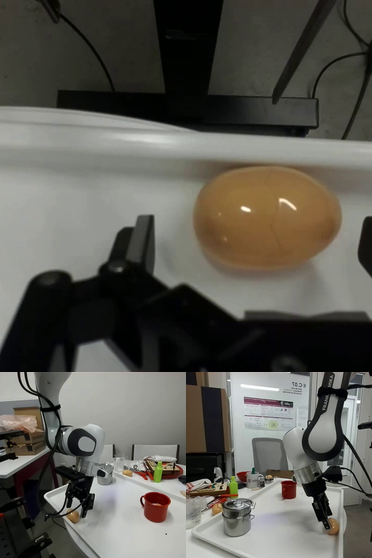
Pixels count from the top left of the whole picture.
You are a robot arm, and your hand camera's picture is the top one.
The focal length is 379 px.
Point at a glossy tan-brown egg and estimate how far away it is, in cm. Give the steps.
Position in the image: (266, 217)
Edge pixels: (193, 218), (341, 218)
Span in pixels = 341 - 193 = 148 px
Physical span ~ 6.8 cm
Distance from the camera = focal length * physical span / span in pixels = 379 * 6.8 / 148 = 17.4 cm
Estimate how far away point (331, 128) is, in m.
1.017
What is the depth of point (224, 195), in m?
0.171
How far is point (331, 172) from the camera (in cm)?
18.9
